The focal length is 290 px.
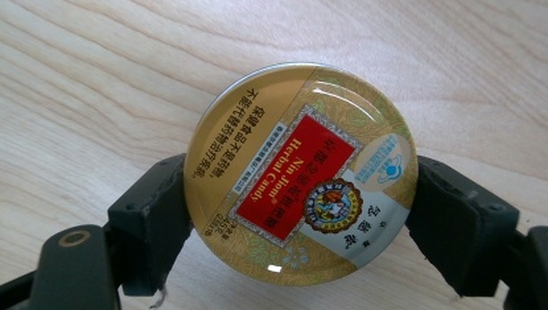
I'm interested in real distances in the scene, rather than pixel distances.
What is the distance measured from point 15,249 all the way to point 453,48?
195 mm

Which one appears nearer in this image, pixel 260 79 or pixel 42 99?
pixel 260 79

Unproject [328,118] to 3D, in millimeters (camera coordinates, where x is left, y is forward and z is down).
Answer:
(-14, 76, -10)

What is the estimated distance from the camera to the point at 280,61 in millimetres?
107

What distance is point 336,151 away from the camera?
7.8 centimetres

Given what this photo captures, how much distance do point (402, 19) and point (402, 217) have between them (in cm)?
7.2

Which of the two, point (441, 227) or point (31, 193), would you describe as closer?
point (441, 227)

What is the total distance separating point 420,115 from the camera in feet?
0.37

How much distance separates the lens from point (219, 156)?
0.08 m

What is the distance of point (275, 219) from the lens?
8.3 centimetres

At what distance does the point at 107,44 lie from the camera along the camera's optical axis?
10.5 centimetres

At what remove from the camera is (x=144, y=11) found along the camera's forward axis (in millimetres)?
103

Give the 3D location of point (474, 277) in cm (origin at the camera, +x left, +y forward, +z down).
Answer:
(-4.8, 6.9, 3.0)

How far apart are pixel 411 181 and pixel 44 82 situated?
13.4 centimetres

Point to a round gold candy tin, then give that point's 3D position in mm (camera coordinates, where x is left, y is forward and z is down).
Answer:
(300, 176), at (-7, 80, 6)

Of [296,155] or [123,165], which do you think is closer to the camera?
[296,155]

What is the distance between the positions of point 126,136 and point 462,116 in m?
0.13

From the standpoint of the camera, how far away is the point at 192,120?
0.365 feet
